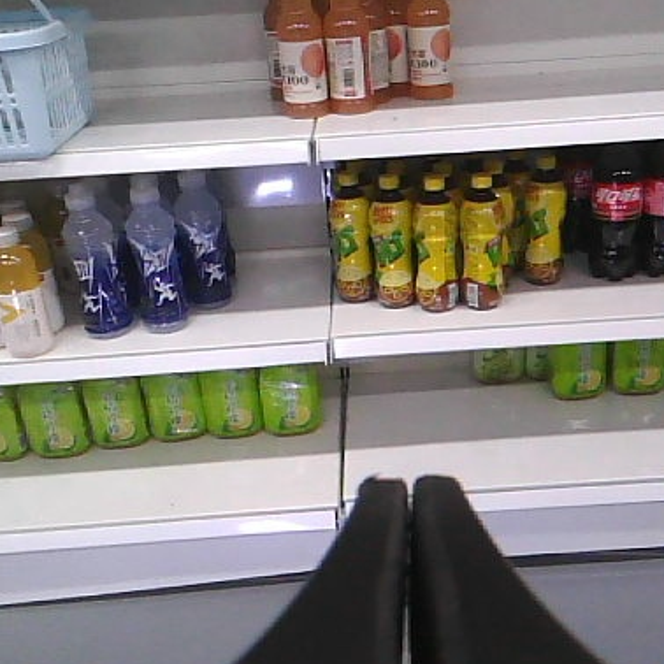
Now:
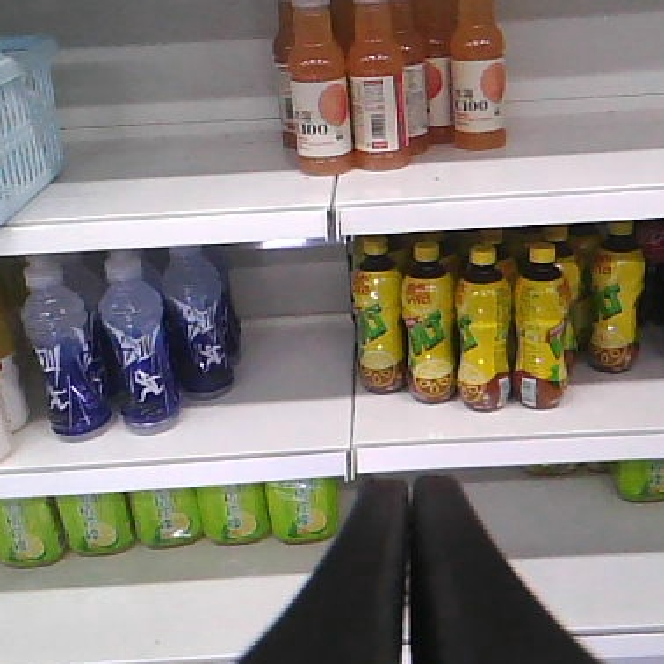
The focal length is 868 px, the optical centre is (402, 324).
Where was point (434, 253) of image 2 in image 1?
[395, 183]
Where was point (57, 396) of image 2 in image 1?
[90, 300]
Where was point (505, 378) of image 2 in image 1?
[453, 284]
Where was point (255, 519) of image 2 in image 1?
[251, 414]
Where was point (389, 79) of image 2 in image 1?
[357, 40]
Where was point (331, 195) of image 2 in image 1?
[311, 131]
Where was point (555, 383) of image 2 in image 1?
[494, 287]
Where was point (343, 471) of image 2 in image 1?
[323, 357]
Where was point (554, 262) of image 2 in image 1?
[491, 188]
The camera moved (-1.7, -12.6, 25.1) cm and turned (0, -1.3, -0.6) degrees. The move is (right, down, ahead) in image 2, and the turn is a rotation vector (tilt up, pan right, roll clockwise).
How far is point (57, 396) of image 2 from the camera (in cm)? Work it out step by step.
Same point in image 1: (90, 300)
Lens distortion: small
Corrected for the turn = (90, 300) rotated by (0, 1.3, 0.6) degrees = (112, 297)
Shift in y = 297 − 396 = -99 px
Pixels from centre = 297 − 324 = -27 px
Depth = (focal length × move down − pixels from centre × move ahead) ÷ shift = (868 × (-12.6) − (-27) × 25.1) ÷ (-99) = (-10936.8 − (-677.7)) ÷ (-99) = -10259.1 ÷ (-99) = 103.6 cm
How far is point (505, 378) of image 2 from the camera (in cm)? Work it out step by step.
Same point in image 1: (453, 284)
Lens distortion: small
Corrected for the turn = (453, 284) rotated by (0, 1.3, 0.6) degrees = (473, 285)
Shift in y = 285 − 378 = -93 px
Pixels from centre = 285 − 324 = -39 px
Depth = (focal length × move down − pixels from centre × move ahead) ÷ shift = (868 × (-12.6) − (-39) × 25.1) ÷ (-93) = (-10936.8 − (-978.9)) ÷ (-93) = -9957.9 ÷ (-93) = 107.1 cm
